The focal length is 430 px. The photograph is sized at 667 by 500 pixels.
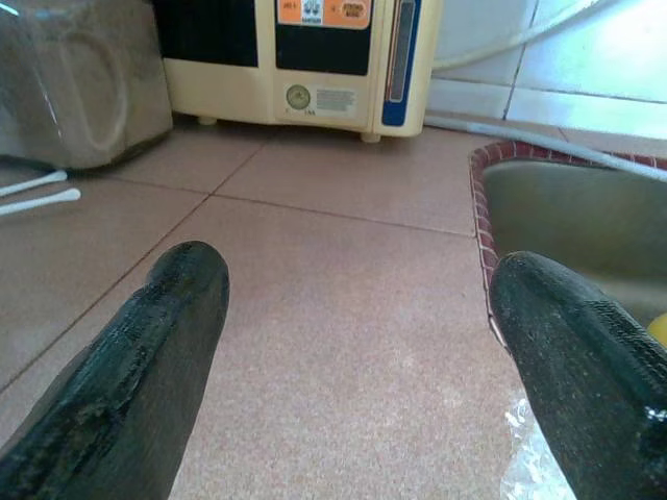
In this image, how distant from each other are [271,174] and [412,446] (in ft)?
0.741

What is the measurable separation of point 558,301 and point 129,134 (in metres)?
0.309

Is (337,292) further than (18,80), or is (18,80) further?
(18,80)

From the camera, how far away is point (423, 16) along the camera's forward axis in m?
0.293

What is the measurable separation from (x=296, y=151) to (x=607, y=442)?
322mm

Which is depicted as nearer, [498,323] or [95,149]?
[498,323]

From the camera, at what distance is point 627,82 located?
0.431m

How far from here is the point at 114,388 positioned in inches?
2.25

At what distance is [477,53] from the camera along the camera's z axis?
17.27 inches

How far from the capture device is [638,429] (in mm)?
57

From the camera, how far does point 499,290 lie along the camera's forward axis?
0.326ft

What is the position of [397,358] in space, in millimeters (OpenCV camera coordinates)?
(27, 48, 182)

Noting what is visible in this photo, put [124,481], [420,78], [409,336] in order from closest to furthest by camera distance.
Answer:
1. [124,481]
2. [409,336]
3. [420,78]

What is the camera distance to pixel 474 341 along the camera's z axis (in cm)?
19.1

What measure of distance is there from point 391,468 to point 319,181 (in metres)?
0.215

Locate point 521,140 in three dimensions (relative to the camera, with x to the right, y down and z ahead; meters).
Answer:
(0.181, -0.106, 0.407)

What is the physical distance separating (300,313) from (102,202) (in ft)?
0.543

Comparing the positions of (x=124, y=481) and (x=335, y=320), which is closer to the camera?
(x=124, y=481)

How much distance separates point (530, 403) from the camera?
0.277ft

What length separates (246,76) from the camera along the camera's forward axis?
0.329 meters

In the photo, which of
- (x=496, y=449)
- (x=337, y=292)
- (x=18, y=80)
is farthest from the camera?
(x=18, y=80)

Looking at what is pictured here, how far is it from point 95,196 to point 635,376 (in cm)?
30.4

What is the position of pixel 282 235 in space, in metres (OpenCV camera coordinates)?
(-0.032, -0.008, 0.254)
